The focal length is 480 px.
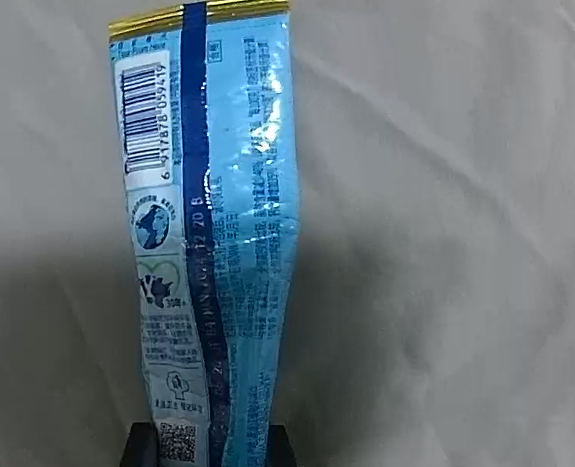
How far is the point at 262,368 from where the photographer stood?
9.8cm

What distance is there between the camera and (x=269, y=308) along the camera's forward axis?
0.097 meters

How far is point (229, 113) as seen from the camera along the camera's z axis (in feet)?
0.311

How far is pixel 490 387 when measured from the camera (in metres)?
0.118

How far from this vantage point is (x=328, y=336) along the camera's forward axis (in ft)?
0.386

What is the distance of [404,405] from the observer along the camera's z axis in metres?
0.119

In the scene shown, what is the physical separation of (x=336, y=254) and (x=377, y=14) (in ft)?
0.203

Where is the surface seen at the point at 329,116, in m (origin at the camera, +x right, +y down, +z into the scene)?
(0.011, -0.028, 0.114)

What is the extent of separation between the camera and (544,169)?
115mm

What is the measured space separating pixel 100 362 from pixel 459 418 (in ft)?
0.325

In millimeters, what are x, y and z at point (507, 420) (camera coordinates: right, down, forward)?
(64, 48, 119)

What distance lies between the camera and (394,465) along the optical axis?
120mm

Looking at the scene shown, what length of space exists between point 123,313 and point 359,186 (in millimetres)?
67

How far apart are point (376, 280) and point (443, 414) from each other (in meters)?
0.041

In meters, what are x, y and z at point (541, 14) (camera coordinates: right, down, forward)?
(0.072, -0.063, 0.112)

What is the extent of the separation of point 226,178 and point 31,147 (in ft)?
0.194

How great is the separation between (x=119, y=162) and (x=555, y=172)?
11.2cm

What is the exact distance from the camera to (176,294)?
9.8cm
